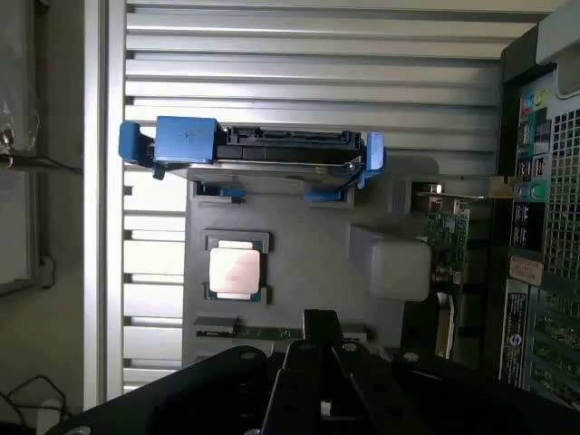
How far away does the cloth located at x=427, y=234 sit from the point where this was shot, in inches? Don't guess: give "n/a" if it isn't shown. n/a
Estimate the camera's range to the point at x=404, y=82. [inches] 12.1 in
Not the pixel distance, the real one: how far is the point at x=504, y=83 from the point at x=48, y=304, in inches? 53.7 in
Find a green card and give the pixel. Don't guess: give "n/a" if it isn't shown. x=446, y=236
